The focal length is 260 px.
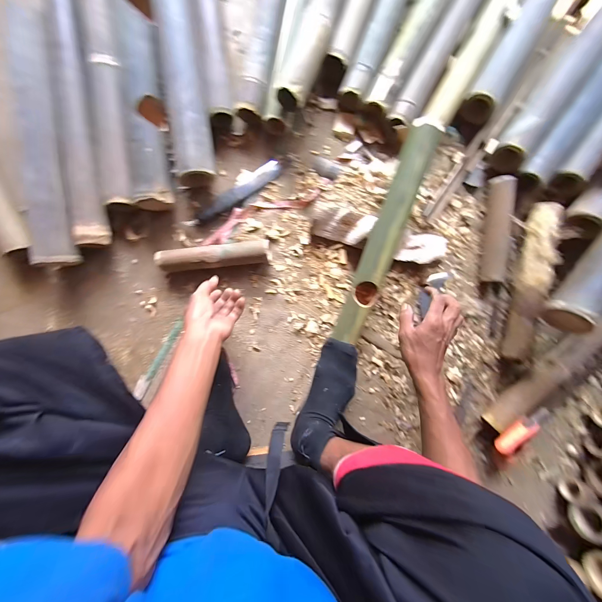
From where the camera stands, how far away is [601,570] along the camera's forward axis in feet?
1.698

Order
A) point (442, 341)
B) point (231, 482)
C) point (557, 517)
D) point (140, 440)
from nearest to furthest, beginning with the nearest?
point (140, 440) < point (231, 482) < point (442, 341) < point (557, 517)

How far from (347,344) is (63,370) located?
1.494 ft

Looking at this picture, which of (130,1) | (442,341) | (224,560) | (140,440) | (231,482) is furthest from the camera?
(130,1)

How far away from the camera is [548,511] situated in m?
0.605

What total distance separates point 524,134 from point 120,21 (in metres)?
0.839

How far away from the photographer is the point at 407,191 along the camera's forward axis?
502mm

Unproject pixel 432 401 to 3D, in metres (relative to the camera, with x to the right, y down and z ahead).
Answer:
(0.205, 0.157, 0.406)

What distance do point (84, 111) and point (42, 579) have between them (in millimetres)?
692

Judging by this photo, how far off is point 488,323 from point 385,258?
0.319m

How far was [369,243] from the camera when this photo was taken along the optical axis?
1.768 ft

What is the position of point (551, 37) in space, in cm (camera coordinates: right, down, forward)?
(56.9, -59.8, 58.9)

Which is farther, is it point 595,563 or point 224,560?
point 595,563

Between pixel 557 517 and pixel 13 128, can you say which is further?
pixel 557 517

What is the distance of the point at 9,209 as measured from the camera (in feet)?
1.679

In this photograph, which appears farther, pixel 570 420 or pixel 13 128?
pixel 570 420

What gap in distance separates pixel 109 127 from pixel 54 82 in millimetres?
115

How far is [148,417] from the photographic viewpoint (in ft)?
1.068

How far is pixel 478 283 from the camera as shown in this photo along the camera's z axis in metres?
0.615

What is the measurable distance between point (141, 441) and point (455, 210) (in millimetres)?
735

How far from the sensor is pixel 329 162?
585 millimetres

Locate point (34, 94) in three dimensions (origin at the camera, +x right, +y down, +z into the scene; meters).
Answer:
(-0.503, -0.389, 0.489)

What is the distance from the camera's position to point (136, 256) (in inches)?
22.52
